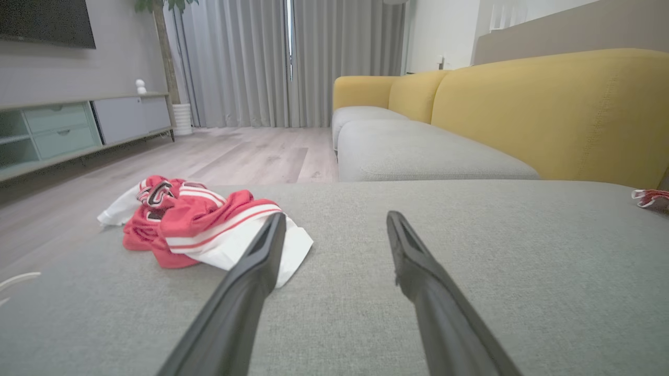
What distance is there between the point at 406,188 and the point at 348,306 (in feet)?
0.949

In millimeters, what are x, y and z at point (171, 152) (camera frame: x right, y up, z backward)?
(-1501, 433, -2311)

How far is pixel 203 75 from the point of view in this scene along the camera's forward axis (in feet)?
11.465

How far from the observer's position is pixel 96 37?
82.39 inches

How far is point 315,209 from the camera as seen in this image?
0.379 m

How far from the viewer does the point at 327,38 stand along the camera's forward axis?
336.9cm

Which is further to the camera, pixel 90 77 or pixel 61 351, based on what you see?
pixel 90 77

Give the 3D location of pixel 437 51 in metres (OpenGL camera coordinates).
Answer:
(0.943, 1.355, -2.296)

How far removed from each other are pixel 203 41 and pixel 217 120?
40.52 inches

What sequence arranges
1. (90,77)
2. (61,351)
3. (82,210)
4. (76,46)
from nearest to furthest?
(61,351) < (82,210) < (76,46) < (90,77)

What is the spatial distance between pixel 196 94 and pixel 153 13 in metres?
1.081

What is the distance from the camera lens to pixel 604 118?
618 mm

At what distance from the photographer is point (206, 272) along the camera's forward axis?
0.850ft

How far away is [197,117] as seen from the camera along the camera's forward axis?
369.8cm

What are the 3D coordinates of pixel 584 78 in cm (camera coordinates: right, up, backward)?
(67.8, 32.8, -65.5)

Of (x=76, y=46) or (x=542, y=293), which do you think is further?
(x=76, y=46)

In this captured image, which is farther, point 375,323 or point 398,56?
point 398,56

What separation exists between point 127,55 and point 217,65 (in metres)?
1.160

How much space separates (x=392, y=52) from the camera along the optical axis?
3.451 meters

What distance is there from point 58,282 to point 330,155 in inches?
79.61

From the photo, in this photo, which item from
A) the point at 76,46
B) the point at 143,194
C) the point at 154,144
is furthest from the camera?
the point at 154,144

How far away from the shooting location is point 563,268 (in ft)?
0.848

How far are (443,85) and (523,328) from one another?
1630 mm
